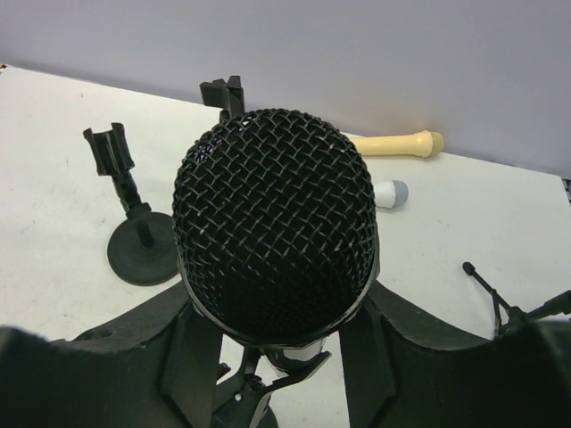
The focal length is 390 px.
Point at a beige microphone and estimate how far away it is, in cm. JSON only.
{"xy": [420, 144], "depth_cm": 71.5}
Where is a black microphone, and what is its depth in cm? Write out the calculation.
Position in the image: (276, 226)
Edge pixels: (266, 110), (284, 347)
Size in pixels = sqrt((284 - 266)^2 + (347 - 110)^2) = 238 px
Real size ≈ 5.6 cm
Distance from the camera = focal length * real size / size in pixels = 390 * 5.6 / 238 = 9.2 cm
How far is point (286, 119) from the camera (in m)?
0.091
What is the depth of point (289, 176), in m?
0.088
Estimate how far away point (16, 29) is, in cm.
66.7
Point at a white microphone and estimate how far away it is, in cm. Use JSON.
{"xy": [392, 191], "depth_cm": 63.7}
